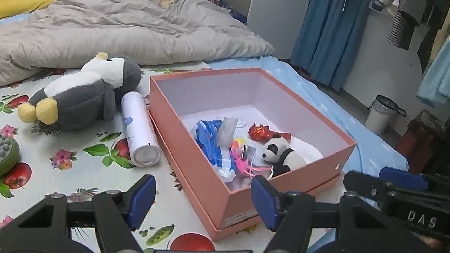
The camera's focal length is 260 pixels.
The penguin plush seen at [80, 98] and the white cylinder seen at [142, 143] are 6.1 inches apart.
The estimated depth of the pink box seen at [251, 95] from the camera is 28.0 inches.
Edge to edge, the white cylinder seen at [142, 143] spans 2.2 inches.
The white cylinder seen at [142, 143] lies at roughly 18.2 inches from the camera.
